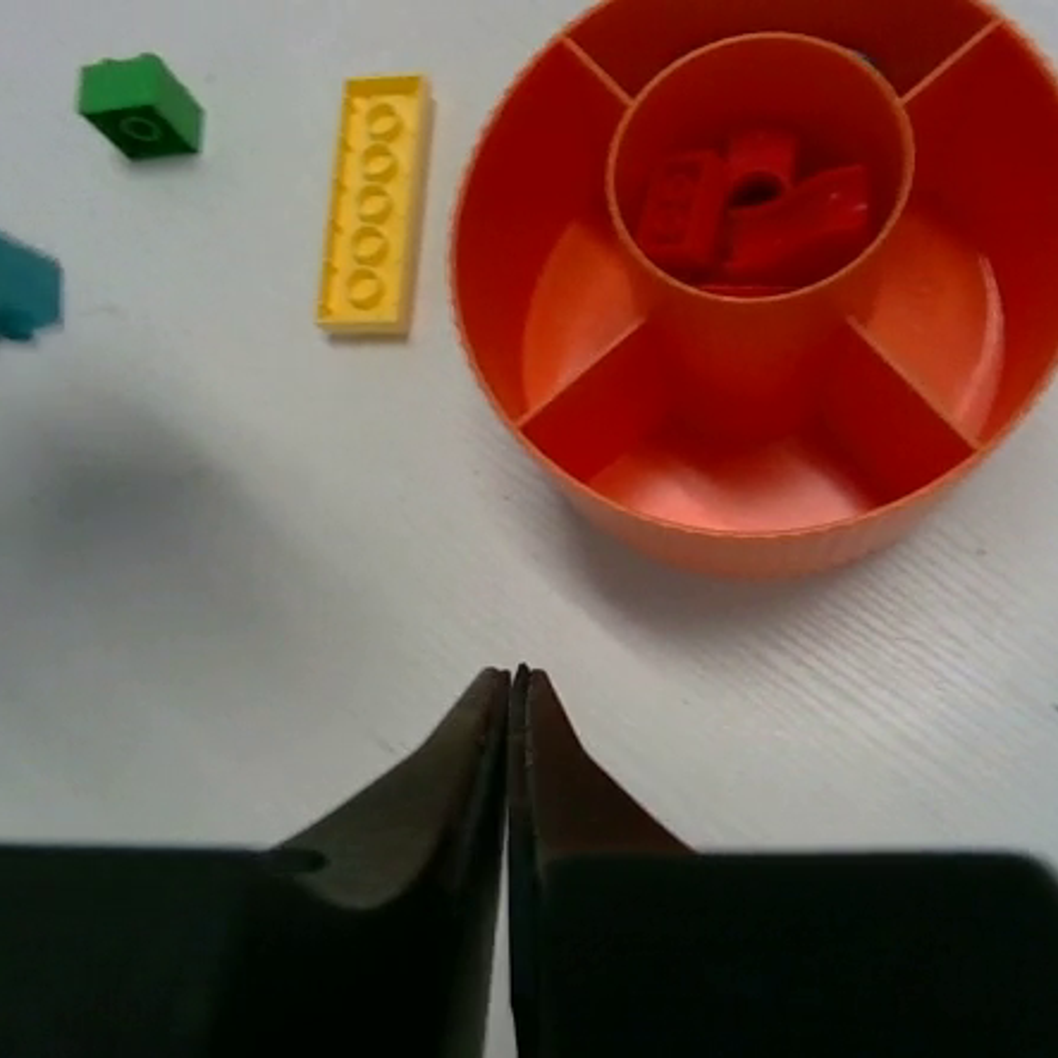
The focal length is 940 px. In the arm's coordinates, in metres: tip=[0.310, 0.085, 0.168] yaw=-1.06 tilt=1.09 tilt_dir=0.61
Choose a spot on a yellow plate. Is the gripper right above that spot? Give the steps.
Yellow plate: at (385, 113)
Going straight down, the gripper lands at: (620, 732)
Offset right in the image ≈ -0.083 m
Offset up in the image ≈ 0.223 m
Image right, in the arm's axes = (cos(yaw), sin(yaw)) = (cos(-1.06), sin(-1.06)) = (0.489, -0.872)
Image up, in the arm's axes = (-sin(yaw), cos(yaw)) = (0.872, 0.489)
Move = offset right × image right + offset up × image up = -0.083 × (0.489, -0.872) + 0.223 × (0.872, 0.489) = (0.154, 0.181) m
New position = tip + move = (0.310, 0.085) + (0.154, 0.181) = (0.464, 0.266) m
Length of the move = √(0.154² + 0.181²) = 0.238 m
Lined up (within 0.02 m)? 0.238 ≥ 0.02, so no
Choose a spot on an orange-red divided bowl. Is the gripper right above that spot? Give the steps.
Orange-red divided bowl: at (755, 428)
Going straight down, the gripper lands at: (620, 732)
Offset right in the image ≈ 0.044 m
Offset up in the image ≈ 0.084 m
Image right, in the arm's axes = (cos(yaw), sin(yaw)) = (cos(-1.06), sin(-1.06)) = (0.489, -0.872)
Image up, in the arm's axes = (-sin(yaw), cos(yaw)) = (0.872, 0.489)
Move = offset right × image right + offset up × image up = 0.044 × (0.489, -0.872) + 0.084 × (0.872, 0.489) = (0.095, 0.003) m
New position = tip + move = (0.310, 0.085) + (0.095, 0.003) = (0.405, 0.088) m
Length of the move = √(0.095² + 0.003²) = 0.095 m
Lined up (within 0.02 m)? 0.095 ≥ 0.02, so no
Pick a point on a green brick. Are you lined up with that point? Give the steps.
Green brick: at (134, 101)
Going straight down, the gripper lands at: (620, 732)
Offset right in the image ≈ -0.170 m
Offset up in the image ≈ 0.224 m
Image right, in the arm's axes = (cos(yaw), sin(yaw)) = (cos(-1.06), sin(-1.06)) = (0.489, -0.872)
Image up, in the arm's axes = (-sin(yaw), cos(yaw)) = (0.872, 0.489)
Move = offset right × image right + offset up × image up = -0.170 × (0.489, -0.872) + 0.224 × (0.872, 0.489) = (0.112, 0.258) m
New position = tip + move = (0.310, 0.085) + (0.112, 0.258) = (0.422, 0.343) m
Length of the move = √(0.112² + 0.258²) = 0.281 m
Lined up (within 0.02 m)? 0.281 ≥ 0.02, so no
